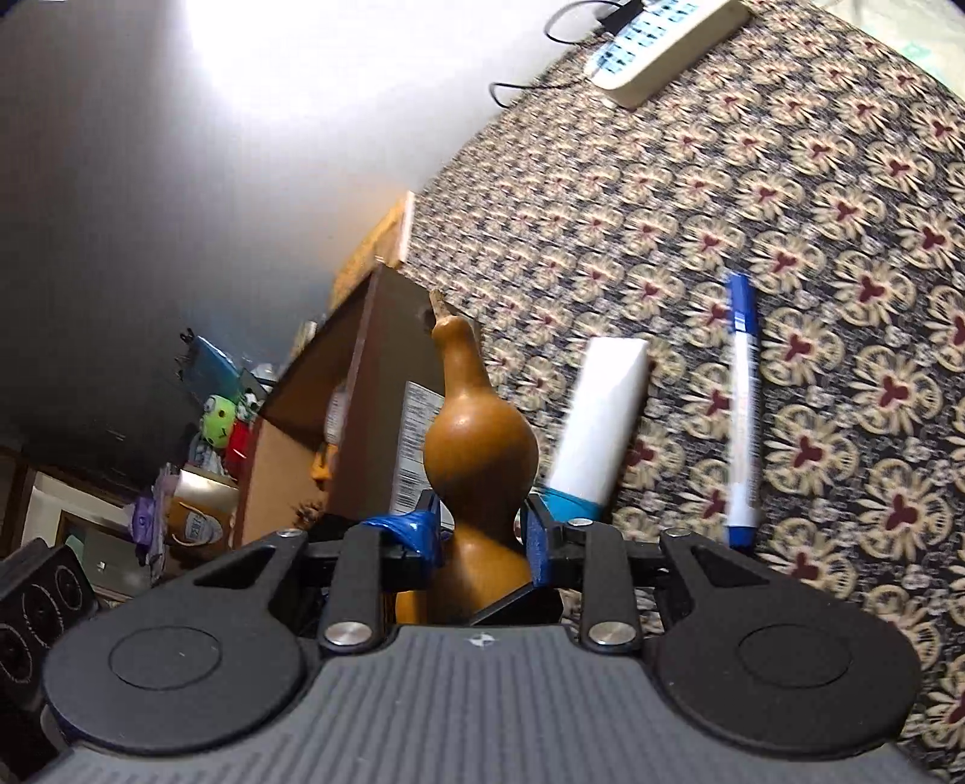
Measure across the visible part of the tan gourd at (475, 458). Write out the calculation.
Physical size ~ 3.3 cm
Opposite edges: (423, 456), (537, 461)
Size in the image = sqrt((537 - 423)**2 + (461 - 456)**2) = 114 px
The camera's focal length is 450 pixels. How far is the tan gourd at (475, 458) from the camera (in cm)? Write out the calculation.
Depth = focal length * physical size / size in the image = 450 * 3.3 / 114 = 13.0 cm
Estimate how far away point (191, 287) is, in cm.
81.7
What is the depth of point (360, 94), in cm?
53.2
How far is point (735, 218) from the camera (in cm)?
21.6
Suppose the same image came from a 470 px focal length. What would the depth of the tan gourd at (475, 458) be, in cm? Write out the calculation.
Depth = focal length * physical size / size in the image = 470 * 3.3 / 114 = 13.6 cm
